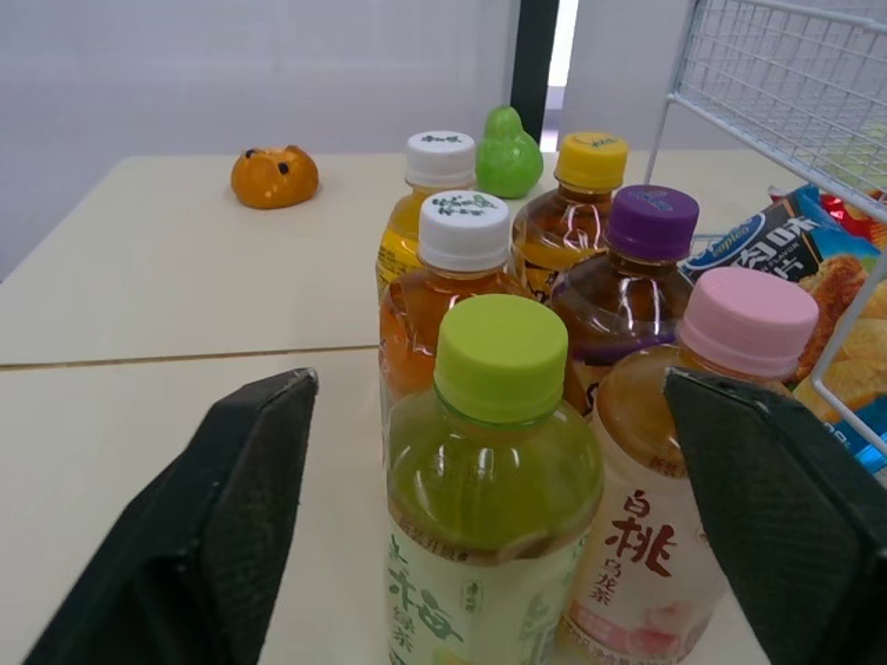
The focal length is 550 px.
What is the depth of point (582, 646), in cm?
20.9
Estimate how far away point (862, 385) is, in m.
0.25
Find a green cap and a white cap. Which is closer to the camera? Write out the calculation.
Green cap: at (501, 342), depth ≈ 12.2 cm
White cap: at (463, 225), depth ≈ 17.0 cm
Depths: 12.2 < 17.0
Closer to the camera: green cap
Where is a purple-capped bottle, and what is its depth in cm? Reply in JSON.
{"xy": [620, 301], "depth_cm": 19.5}
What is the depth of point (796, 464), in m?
0.07
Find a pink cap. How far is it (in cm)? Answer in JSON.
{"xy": [750, 319], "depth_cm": 13.0}
